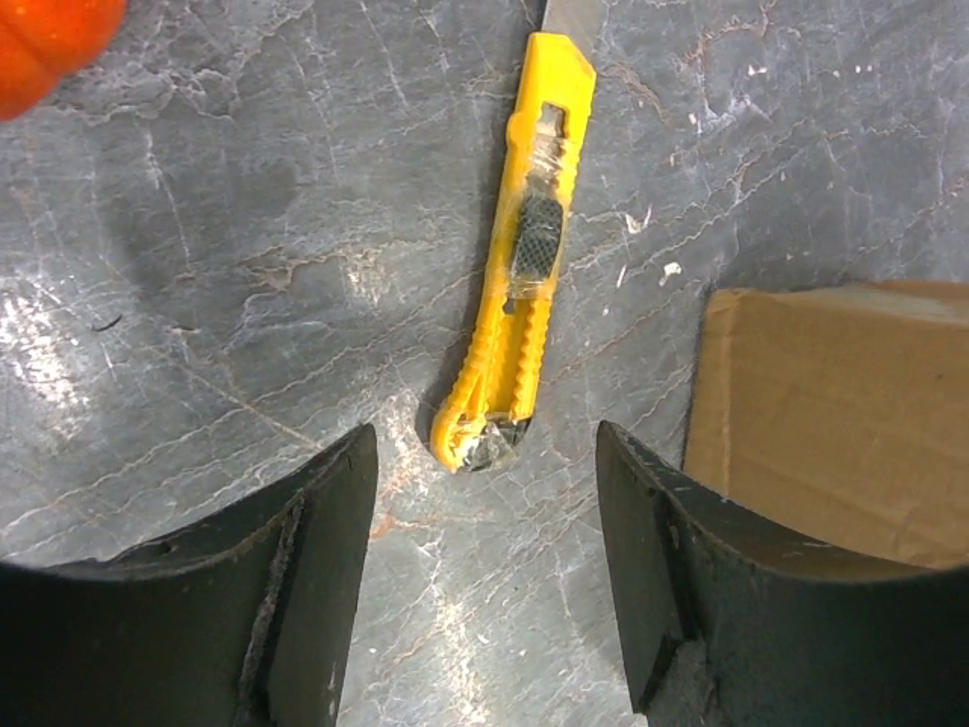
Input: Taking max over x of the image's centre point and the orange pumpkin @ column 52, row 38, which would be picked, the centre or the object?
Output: The centre.
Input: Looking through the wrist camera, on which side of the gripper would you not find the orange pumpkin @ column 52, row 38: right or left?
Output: Right.
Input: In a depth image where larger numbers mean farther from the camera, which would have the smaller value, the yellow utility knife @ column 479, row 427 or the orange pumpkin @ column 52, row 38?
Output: The orange pumpkin.
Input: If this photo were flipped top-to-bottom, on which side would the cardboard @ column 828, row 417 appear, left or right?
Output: Right.
